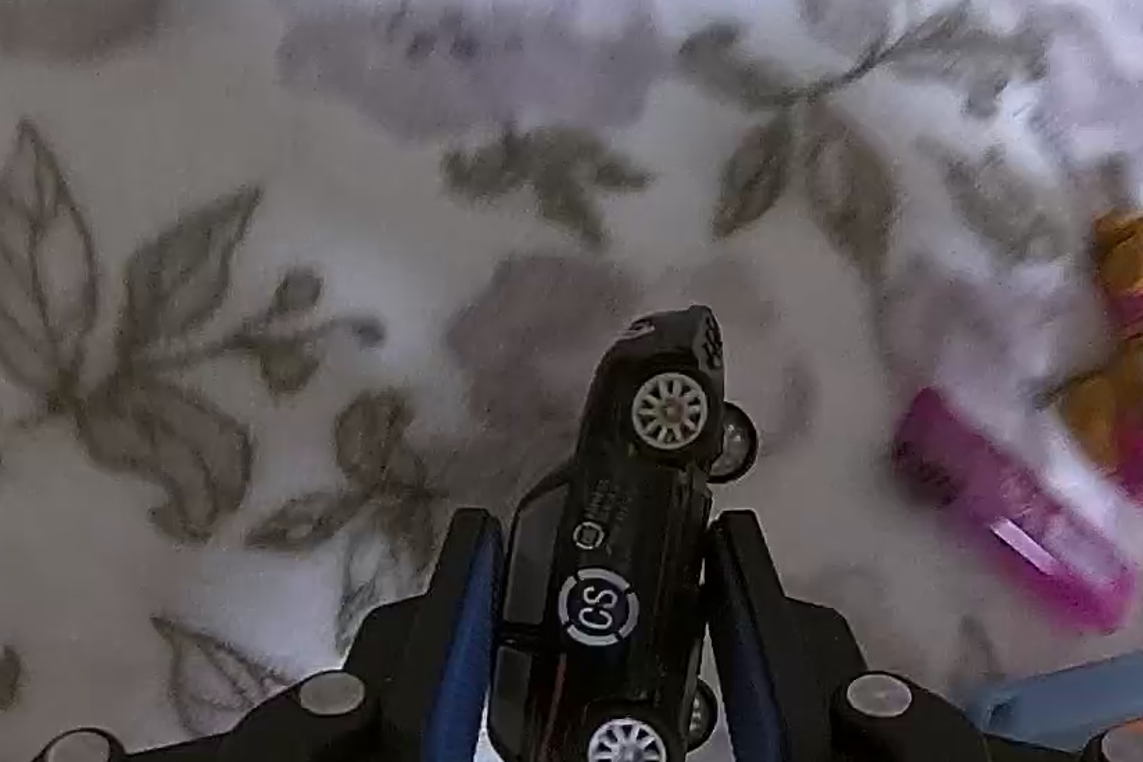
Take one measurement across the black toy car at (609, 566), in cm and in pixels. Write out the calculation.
True size ≈ 2.5 cm
Edges: (511, 552), (701, 580)
Size in the image = sqrt((701 - 511)^2 + (580 - 552)^2) = 192 px
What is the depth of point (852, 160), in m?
0.17
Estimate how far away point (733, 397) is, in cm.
15.6
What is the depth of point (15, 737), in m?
0.11
